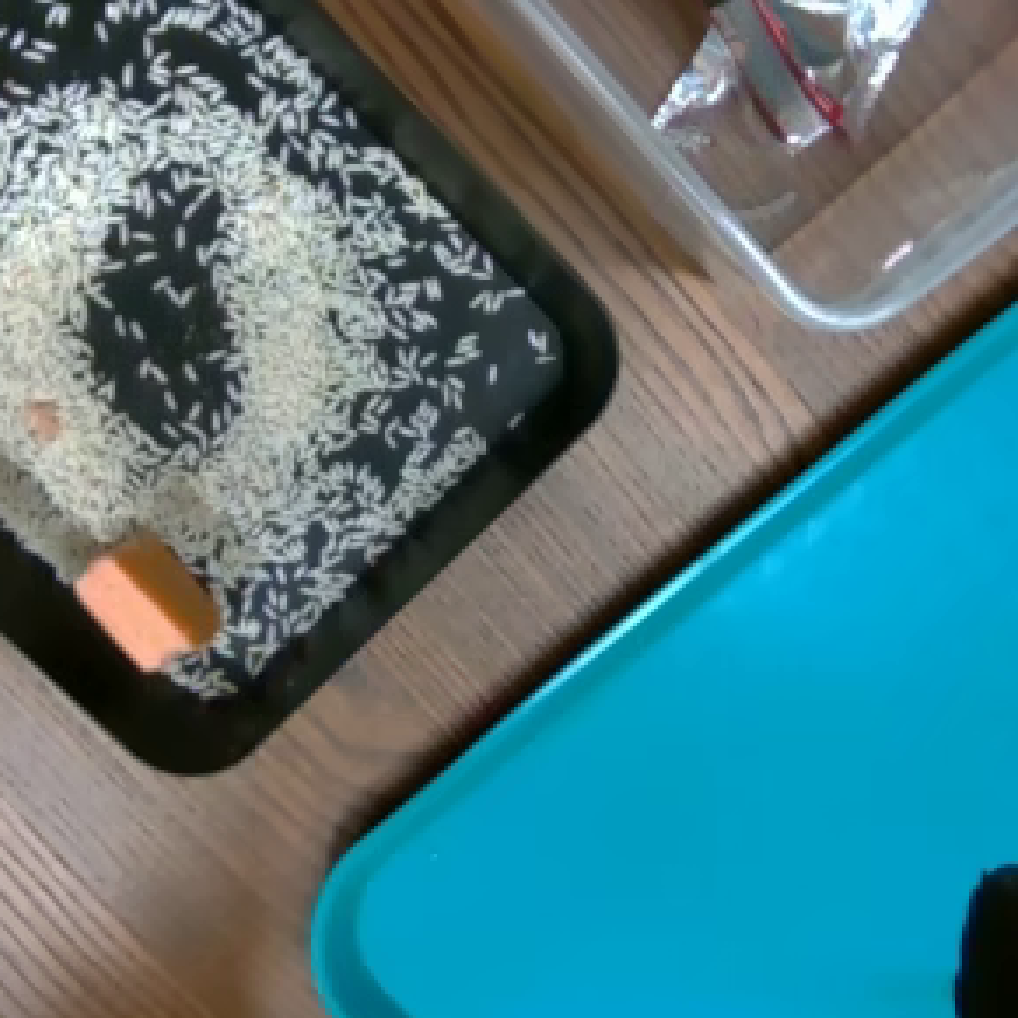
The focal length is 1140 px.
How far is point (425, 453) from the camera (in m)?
0.35
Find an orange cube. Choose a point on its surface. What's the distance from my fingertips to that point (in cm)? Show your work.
Where the fingertips would meet: at (416, 908), depth ≈ 9.5 cm
Orange cube: at (148, 603), depth ≈ 32.3 cm
Forward = object depth − fingertip depth = 32.3 − 9.5 = 22.8 cm
Right of the fingertips ≈ -7.8 cm
Down from the fingertips ≈ -0.6 cm
Total distance = √(forward² + right² + down²) = √(22.8² + (-7.8)² + (-0.6)²) = 24.1 cm
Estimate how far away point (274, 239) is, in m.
0.34
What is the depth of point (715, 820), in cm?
37.7
